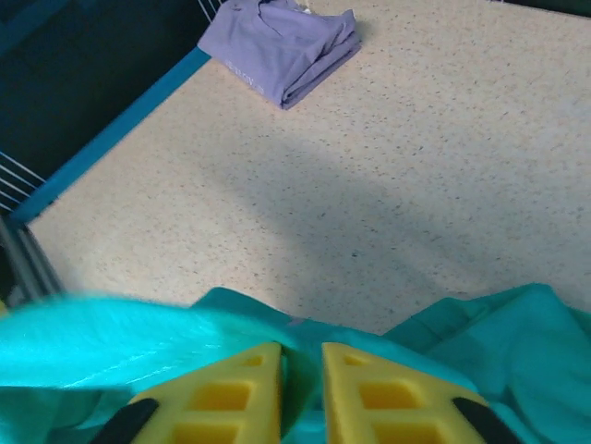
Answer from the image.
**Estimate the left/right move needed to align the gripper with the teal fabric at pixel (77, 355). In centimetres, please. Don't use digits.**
Six centimetres left.

